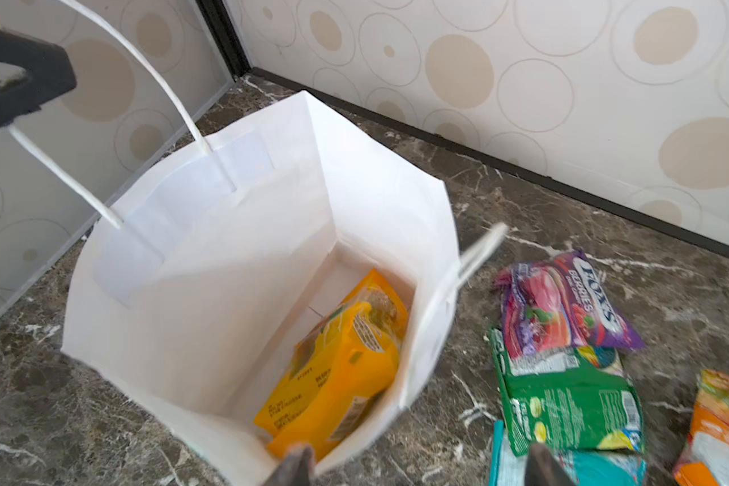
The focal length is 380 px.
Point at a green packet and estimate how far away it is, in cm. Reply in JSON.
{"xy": [571, 405], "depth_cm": 39.2}
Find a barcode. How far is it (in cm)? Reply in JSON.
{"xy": [348, 423], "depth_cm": 31.4}
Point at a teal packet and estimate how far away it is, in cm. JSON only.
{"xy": [608, 476], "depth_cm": 36.6}
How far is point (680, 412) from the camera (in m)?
0.423
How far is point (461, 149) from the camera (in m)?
0.607
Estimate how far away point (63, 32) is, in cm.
49.0
